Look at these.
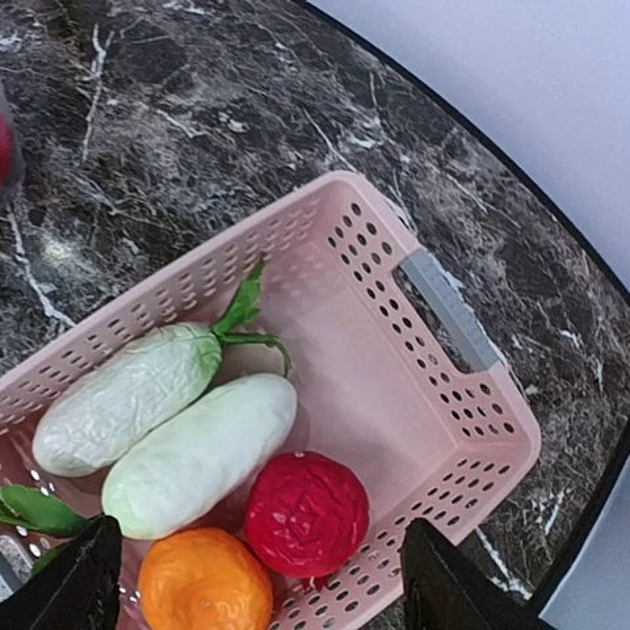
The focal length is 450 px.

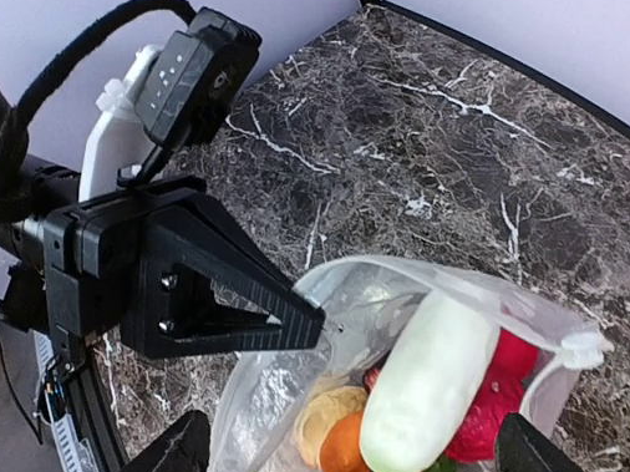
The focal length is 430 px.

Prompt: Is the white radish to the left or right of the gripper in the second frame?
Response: right

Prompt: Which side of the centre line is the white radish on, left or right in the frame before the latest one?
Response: left

